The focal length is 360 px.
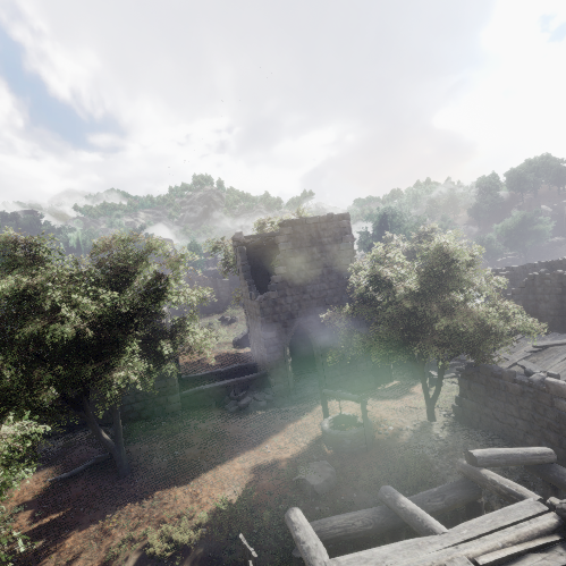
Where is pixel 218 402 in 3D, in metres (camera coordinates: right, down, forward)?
(-3.45, 6.54, 19.85)

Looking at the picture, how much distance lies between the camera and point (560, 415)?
10.0m

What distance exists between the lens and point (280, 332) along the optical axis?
1965 cm

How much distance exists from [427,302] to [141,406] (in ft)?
46.4

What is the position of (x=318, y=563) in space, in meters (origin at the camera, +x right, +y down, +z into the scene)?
(0.59, 4.66, 5.85)

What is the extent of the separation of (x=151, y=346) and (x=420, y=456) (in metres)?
10.3

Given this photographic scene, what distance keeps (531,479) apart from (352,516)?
6716 mm

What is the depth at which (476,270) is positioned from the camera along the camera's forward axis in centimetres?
1247

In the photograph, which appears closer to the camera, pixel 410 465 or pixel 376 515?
pixel 376 515

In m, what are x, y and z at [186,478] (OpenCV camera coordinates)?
(-3.19, 6.58, 12.24)

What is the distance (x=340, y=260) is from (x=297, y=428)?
31.3ft

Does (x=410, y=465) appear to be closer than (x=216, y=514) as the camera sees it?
No

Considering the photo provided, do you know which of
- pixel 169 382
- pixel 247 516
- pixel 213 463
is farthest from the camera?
pixel 169 382

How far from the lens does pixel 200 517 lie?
10.2 metres

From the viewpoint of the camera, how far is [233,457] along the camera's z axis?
1329 cm

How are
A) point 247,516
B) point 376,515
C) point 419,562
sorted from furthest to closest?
1. point 247,516
2. point 376,515
3. point 419,562

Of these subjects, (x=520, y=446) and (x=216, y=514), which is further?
(x=520, y=446)

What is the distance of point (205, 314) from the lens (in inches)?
2021

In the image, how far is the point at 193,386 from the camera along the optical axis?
22152 mm

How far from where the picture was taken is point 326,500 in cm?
1060

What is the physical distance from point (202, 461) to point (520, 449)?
1023 cm

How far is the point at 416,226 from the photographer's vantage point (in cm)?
4303

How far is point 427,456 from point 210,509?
24.0ft
